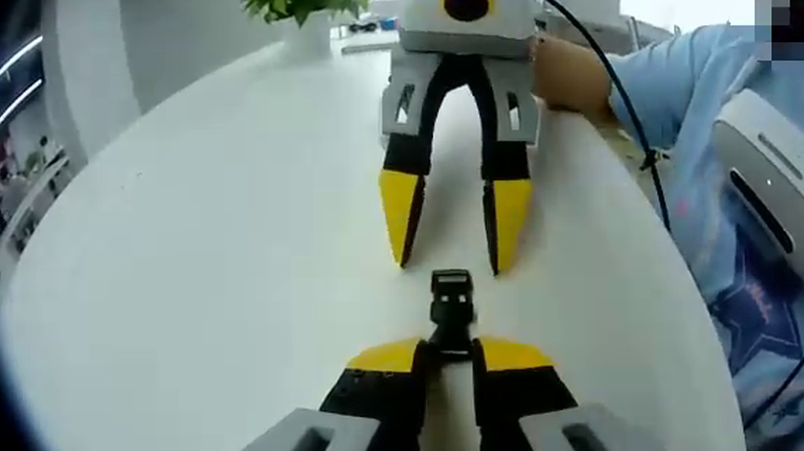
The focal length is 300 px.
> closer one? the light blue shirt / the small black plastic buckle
the small black plastic buckle
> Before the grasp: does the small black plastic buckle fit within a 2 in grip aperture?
yes
